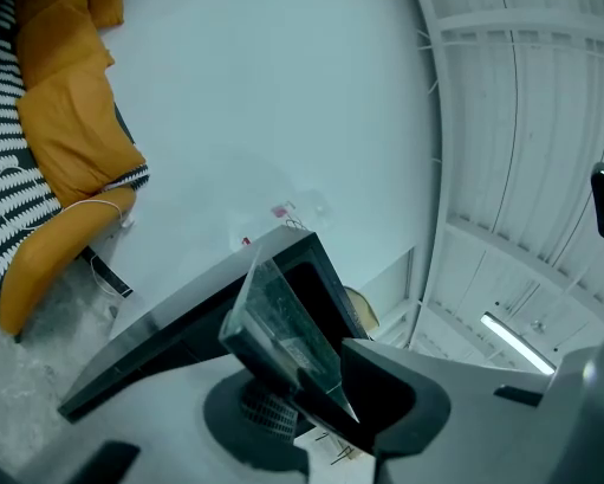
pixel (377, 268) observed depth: 171 cm
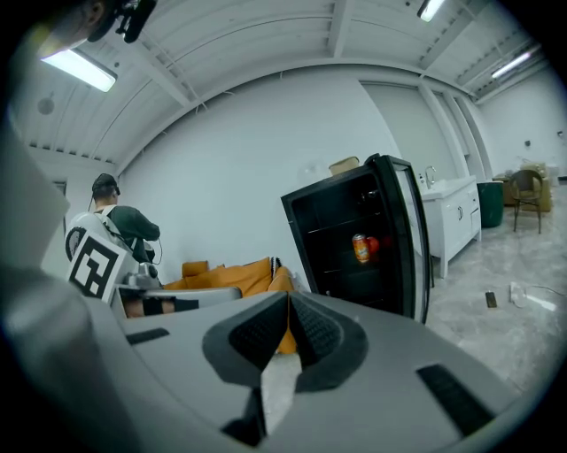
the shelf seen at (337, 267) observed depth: 75 cm
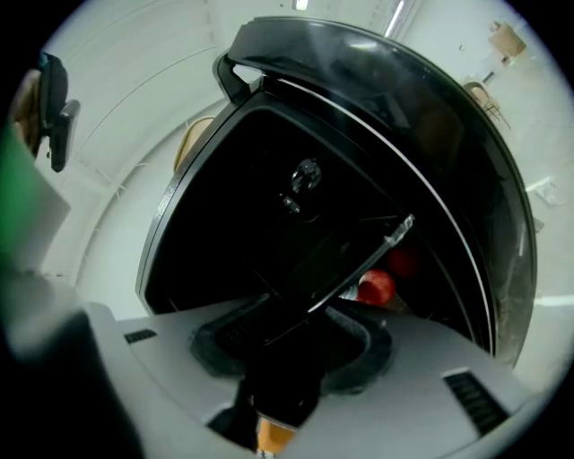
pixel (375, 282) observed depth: 23 cm
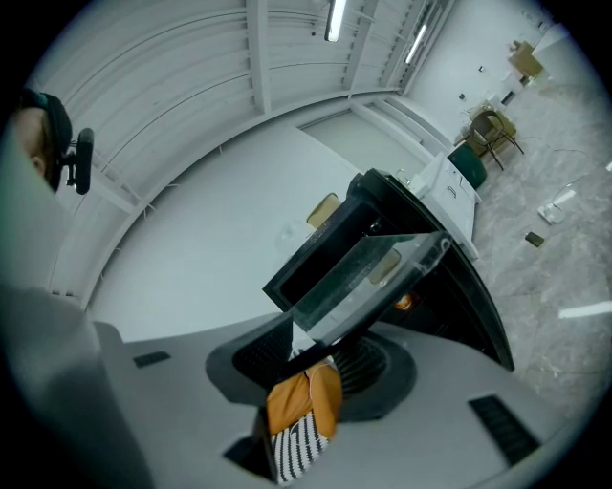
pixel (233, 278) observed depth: 101 cm
